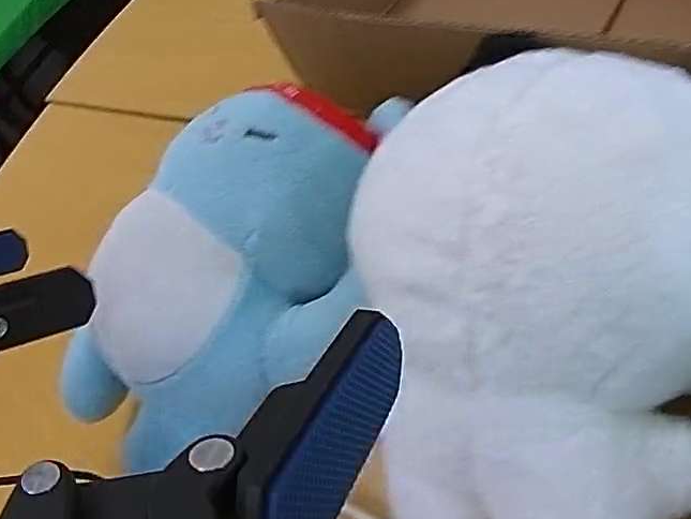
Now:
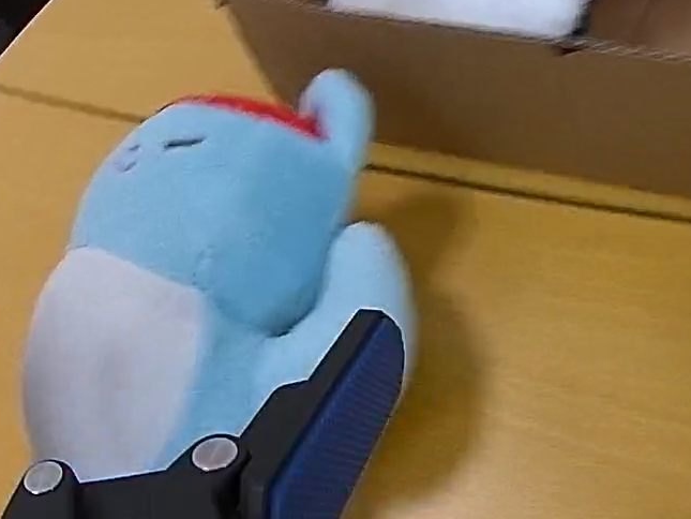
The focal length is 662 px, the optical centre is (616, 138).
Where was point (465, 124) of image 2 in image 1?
hidden
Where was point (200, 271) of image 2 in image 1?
[243, 216]
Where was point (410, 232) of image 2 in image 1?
hidden
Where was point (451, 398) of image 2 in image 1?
hidden
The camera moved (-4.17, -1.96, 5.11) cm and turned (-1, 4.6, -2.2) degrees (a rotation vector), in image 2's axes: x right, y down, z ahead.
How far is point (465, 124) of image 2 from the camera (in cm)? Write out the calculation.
Same point in image 1: hidden, so can't triangulate
Depth by eye: about 27.5 cm
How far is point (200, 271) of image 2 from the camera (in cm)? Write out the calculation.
Same point in image 1: (243, 216)
Lens distortion: too large to triangulate
Depth by eye: about 17.0 cm
